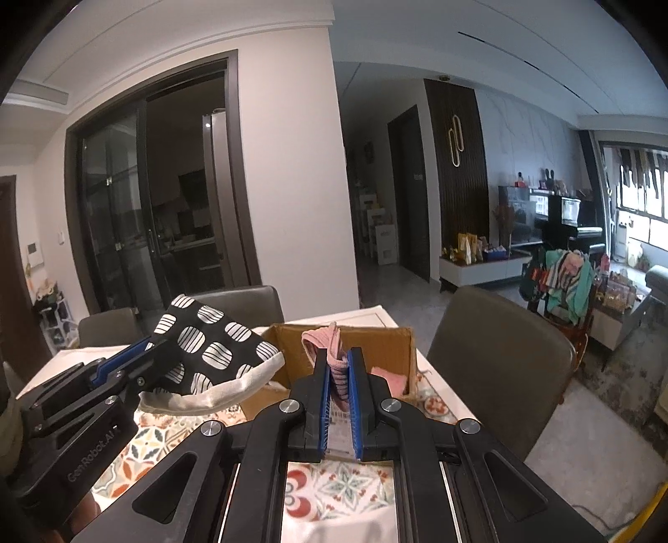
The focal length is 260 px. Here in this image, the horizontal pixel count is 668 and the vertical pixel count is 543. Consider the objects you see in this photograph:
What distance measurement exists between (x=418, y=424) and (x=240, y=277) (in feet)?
5.597

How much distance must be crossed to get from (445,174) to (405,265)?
5.151ft

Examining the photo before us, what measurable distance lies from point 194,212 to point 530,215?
4584 millimetres

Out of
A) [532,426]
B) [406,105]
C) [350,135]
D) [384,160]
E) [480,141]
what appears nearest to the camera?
[532,426]

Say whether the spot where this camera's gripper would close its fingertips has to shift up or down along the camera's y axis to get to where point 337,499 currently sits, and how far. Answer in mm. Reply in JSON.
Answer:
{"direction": "down", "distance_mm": 238}

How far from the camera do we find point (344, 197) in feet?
4.755

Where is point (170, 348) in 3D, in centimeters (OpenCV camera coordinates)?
(-10.4, 3.8, 13.3)

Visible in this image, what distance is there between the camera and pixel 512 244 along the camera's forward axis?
2491 millimetres

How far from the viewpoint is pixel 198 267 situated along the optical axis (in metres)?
3.241

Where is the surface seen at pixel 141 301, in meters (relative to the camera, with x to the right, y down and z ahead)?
(-1.488, 0.102, 1.539)

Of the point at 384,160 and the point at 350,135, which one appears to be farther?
the point at 350,135

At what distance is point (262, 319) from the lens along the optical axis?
0.762m

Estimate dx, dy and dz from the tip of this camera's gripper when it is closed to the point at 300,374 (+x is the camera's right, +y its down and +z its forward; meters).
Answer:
(-0.068, 0.119, 0.315)

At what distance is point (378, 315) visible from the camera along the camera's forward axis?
0.734 meters

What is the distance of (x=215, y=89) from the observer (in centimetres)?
127.7

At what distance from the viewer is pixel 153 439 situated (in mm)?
330

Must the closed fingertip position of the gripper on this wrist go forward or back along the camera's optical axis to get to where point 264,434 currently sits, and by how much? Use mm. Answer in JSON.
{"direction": "back", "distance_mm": 67}

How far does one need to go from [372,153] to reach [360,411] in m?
4.268

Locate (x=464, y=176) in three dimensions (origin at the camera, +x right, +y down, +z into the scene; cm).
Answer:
(131.4, -115.0, 226.4)

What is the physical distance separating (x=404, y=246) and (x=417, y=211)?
2.123 feet

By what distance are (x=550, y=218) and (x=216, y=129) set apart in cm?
384.3

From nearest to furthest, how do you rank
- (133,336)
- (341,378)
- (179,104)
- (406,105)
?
(341,378)
(133,336)
(179,104)
(406,105)

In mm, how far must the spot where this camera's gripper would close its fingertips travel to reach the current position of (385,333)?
255

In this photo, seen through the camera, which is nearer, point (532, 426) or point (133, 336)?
point (532, 426)

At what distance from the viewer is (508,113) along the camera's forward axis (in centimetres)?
207.8

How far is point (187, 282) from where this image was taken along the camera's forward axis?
3257 millimetres
